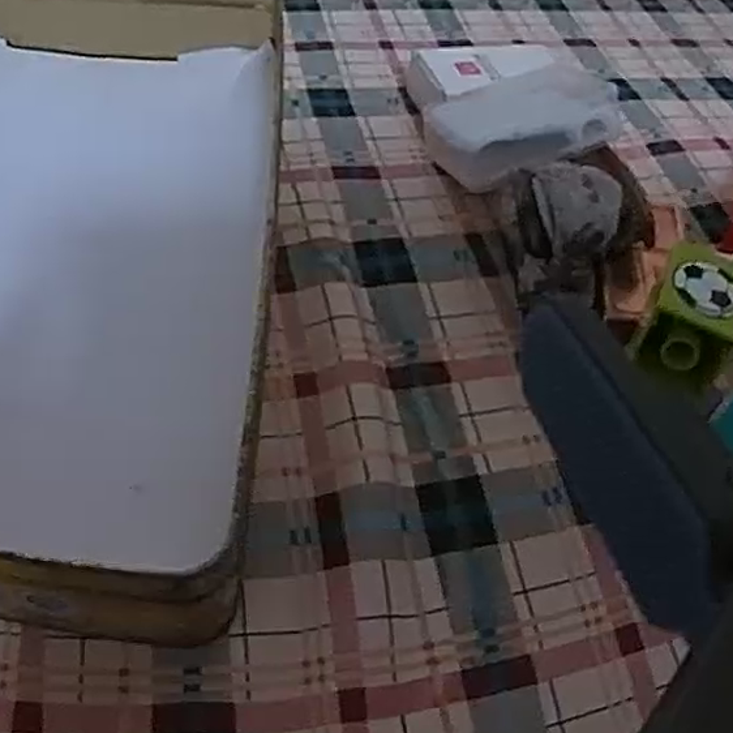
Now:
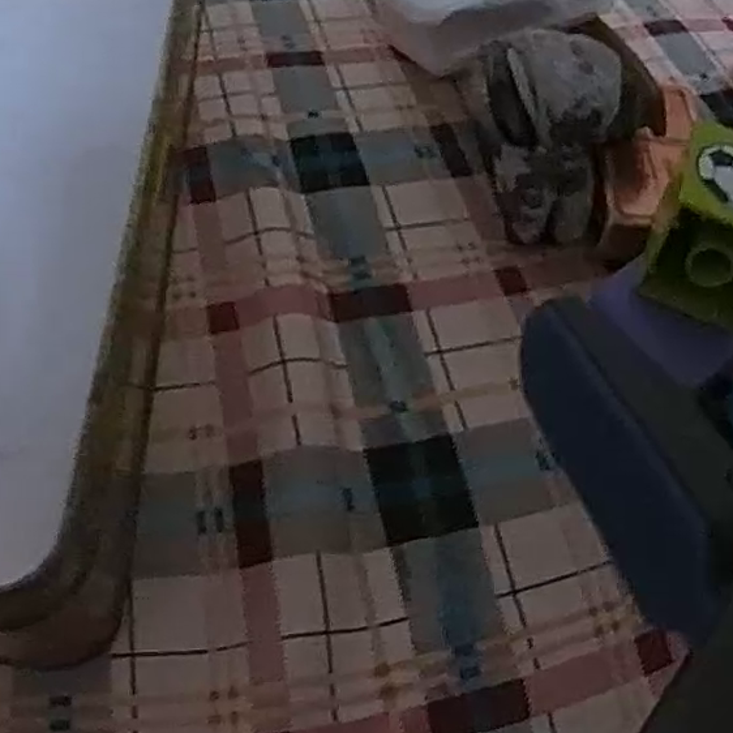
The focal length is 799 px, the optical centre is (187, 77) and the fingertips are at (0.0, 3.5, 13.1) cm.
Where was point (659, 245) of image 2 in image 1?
[642, 337]
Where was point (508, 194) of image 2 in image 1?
[527, 294]
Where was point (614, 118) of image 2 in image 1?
[613, 236]
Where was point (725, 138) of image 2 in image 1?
[700, 254]
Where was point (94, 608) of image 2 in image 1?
[225, 600]
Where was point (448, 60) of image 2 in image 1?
[482, 181]
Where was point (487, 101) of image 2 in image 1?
[514, 219]
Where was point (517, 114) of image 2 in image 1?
[537, 232]
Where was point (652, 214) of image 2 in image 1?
[639, 311]
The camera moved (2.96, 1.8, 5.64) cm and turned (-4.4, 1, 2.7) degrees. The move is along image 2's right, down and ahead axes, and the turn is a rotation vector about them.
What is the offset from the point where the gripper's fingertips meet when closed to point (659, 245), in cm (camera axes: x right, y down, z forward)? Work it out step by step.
Match in image 1: (642, 337)
Lens distortion: too large to triangulate
Depth by eye ≈ 16.2 cm
Right of the camera ≈ 11.2 cm
Down from the camera ≈ 4.0 cm
From the fingertips = (right, down, depth) − fingertips = (11.2, 4.0, 16.2) − (0.0, 3.5, 13.1) = (11.2, 0.5, 3.1) cm
Between the fingers? no
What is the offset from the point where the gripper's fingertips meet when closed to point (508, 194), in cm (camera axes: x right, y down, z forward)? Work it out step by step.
Match in image 1: (527, 294)
Lens distortion: too large to triangulate
Depth by eye ≈ 20.6 cm
Right of the camera ≈ 8.8 cm
Down from the camera ≈ 3.2 cm
From the fingertips = (right, down, depth) − fingertips = (8.8, 3.2, 20.6) − (0.0, 3.5, 13.1) = (8.8, -0.3, 7.5) cm
Between the fingers? no
